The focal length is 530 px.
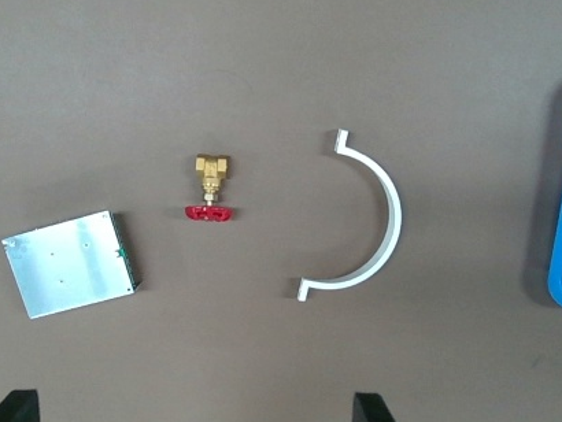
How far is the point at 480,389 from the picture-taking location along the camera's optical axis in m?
0.664

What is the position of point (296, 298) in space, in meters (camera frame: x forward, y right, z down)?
(0.636, 0.018, 0.104)

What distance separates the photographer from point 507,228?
0.634 metres

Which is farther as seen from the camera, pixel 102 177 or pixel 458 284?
pixel 458 284

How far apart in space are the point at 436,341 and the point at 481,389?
0.277ft

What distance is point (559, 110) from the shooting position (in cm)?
61.6

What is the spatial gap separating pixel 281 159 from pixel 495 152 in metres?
0.239

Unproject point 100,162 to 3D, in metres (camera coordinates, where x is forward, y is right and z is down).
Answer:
(0.600, -0.209, -0.056)

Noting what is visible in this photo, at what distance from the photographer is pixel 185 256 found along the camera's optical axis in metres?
0.622

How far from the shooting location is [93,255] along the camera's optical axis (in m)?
0.577

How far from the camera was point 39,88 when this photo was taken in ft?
1.913

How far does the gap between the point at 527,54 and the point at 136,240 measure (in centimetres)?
48.3

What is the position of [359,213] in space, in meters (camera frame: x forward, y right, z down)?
(0.624, 0.089, 0.003)

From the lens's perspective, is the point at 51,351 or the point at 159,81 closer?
the point at 159,81

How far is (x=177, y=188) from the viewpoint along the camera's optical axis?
609mm

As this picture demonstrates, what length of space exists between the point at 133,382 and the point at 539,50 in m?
0.605

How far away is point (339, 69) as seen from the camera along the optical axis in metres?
0.597

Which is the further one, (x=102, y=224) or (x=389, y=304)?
(x=389, y=304)

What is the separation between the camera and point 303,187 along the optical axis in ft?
2.019

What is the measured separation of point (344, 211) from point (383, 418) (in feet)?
1.617

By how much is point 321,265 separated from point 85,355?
12.22 inches
